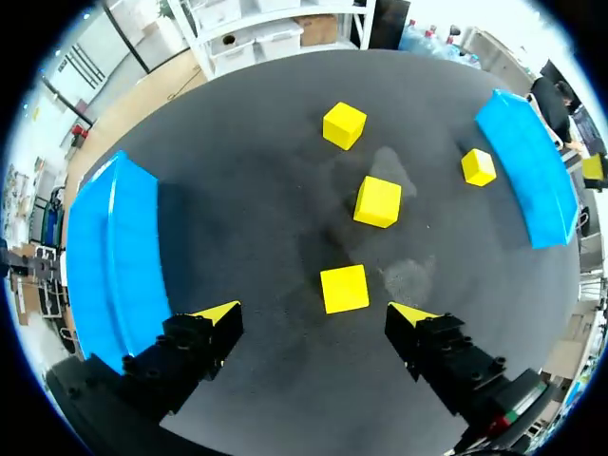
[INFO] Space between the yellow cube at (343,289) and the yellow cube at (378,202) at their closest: 3.6 centimeters
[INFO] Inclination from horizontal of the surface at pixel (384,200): 5°
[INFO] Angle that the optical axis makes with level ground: 77°
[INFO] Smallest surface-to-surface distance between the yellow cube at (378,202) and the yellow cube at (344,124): 4.2 centimeters
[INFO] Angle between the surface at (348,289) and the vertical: 86°
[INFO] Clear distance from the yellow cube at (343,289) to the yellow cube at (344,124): 10.6 centimeters
